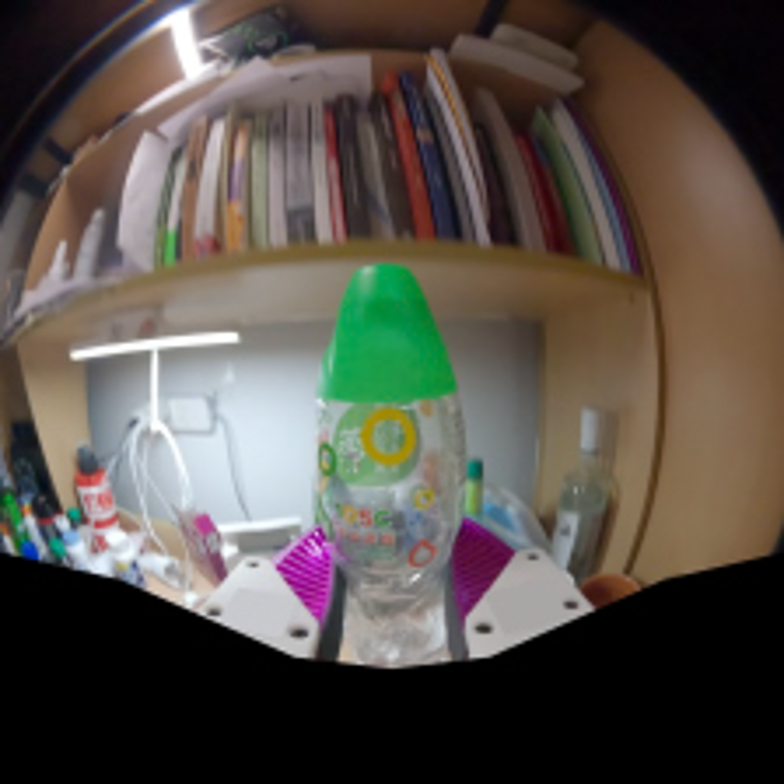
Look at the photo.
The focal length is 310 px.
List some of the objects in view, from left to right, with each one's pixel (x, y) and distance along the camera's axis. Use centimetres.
white power socket: [194, 414], 54.3 cm
book: [208, 236], 23.0 cm
book: [239, 180], 23.5 cm
book: [260, 148], 24.0 cm
book: [278, 183], 25.1 cm
book: [302, 204], 25.7 cm
book: [323, 222], 25.7 cm
book: [351, 169], 25.2 cm
book: [393, 180], 25.3 cm
book: [407, 148], 23.9 cm
book: [435, 176], 23.7 cm
book: [456, 187], 23.6 cm
book: [502, 232], 24.8 cm
book: [516, 183], 23.8 cm
book: [572, 194], 27.4 cm
clear glass bottle: [589, 488], 33.0 cm

